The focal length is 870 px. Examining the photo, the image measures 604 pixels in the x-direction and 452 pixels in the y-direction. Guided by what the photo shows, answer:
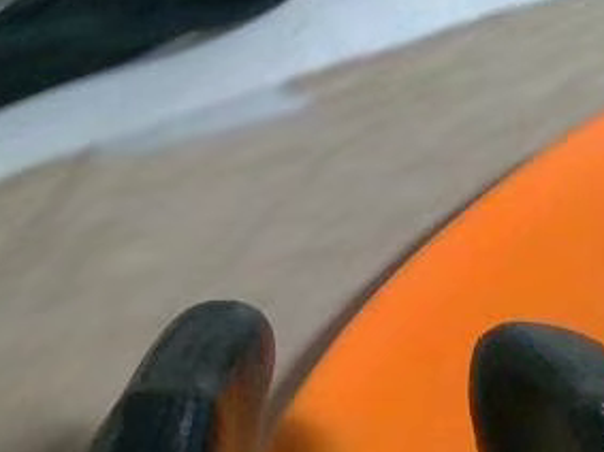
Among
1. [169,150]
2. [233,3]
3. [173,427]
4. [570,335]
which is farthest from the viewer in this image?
[233,3]

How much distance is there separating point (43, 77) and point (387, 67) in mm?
137

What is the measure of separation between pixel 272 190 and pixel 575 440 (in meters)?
0.19

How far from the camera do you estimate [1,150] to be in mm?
314

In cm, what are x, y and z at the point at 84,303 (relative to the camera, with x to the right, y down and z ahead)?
(-6.0, 2.2, 23.4)

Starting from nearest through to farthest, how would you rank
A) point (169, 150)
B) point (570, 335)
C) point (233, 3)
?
point (570, 335), point (169, 150), point (233, 3)

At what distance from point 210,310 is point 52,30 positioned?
25.4 centimetres

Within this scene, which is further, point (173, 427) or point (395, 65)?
point (395, 65)

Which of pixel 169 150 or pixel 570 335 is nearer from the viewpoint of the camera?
pixel 570 335

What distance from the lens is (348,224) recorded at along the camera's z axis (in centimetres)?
23.3

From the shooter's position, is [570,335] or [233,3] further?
[233,3]

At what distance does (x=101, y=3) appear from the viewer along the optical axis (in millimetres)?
335

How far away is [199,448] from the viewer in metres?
0.07

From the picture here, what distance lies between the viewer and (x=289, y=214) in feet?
0.80

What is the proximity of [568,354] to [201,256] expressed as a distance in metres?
0.16

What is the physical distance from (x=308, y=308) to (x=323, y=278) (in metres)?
0.01

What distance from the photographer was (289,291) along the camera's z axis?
8.56 inches

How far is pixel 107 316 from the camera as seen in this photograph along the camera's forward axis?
22.8 cm

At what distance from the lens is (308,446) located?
145 mm

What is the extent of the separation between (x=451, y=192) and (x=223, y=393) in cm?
16.4

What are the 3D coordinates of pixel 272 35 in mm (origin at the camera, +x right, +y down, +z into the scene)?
(-12, -73, 333)

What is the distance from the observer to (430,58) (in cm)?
29.3

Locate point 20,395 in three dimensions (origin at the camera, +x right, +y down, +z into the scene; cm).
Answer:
(-7.1, 4.3, 21.2)
